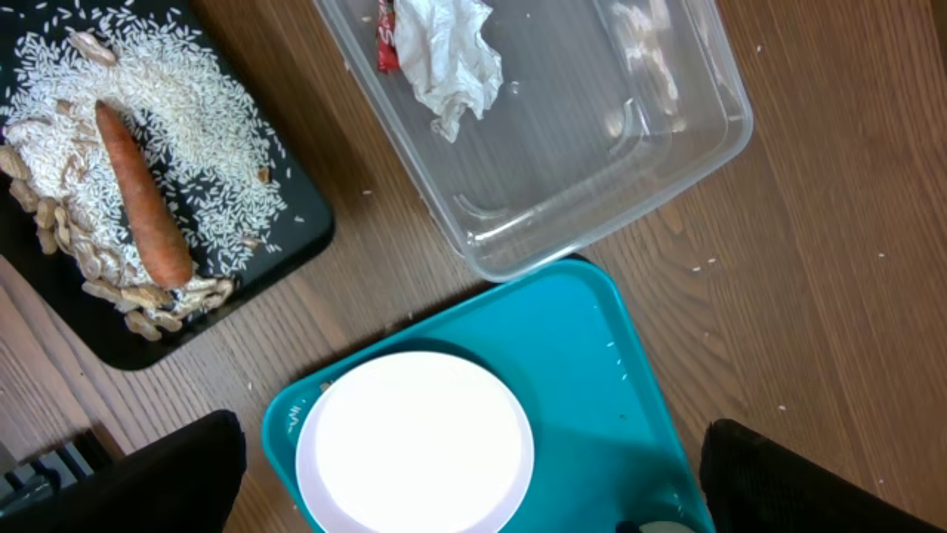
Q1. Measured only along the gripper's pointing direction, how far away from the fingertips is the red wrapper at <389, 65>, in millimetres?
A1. About 277 mm.

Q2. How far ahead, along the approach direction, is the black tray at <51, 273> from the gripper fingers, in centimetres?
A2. About 21.7 cm.

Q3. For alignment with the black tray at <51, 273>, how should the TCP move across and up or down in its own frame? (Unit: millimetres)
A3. Left 289 mm, then down 73 mm.

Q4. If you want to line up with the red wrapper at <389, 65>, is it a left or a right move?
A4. Left.

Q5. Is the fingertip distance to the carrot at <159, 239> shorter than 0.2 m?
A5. No.

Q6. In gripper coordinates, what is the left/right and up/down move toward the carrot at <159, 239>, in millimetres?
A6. Left 207 mm, then down 48 mm.

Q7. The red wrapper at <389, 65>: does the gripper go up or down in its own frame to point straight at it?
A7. Up.

